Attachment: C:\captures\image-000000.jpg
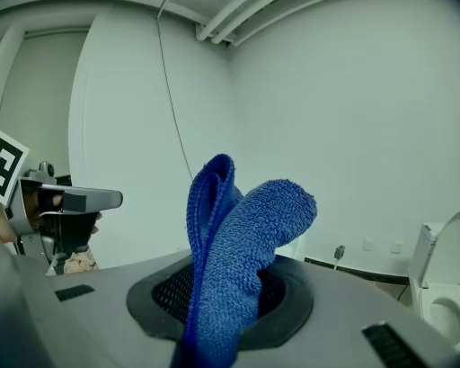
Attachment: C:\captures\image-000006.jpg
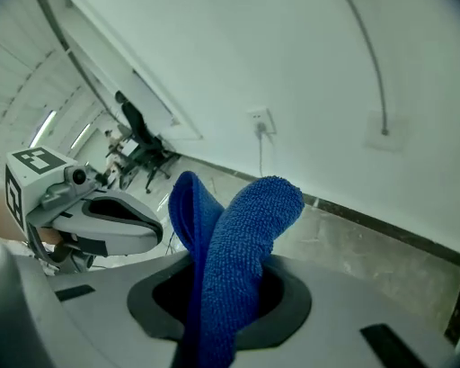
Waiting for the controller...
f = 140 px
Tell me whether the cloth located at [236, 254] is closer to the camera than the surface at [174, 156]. yes
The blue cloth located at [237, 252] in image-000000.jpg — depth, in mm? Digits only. 58
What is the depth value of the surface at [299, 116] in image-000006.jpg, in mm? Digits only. 324
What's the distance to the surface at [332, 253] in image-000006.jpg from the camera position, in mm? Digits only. 420
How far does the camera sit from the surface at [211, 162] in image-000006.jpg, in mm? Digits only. 1121
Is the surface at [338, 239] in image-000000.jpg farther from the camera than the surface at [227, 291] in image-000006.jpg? yes
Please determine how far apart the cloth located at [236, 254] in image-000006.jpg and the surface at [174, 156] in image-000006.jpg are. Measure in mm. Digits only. 2023
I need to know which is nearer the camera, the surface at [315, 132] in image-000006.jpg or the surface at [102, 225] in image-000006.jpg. surface at [102, 225] in image-000006.jpg
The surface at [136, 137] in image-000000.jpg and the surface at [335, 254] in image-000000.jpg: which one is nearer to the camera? surface at [136, 137] in image-000000.jpg
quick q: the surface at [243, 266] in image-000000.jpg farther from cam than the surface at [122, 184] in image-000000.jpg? no
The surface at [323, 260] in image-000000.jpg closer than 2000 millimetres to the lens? yes
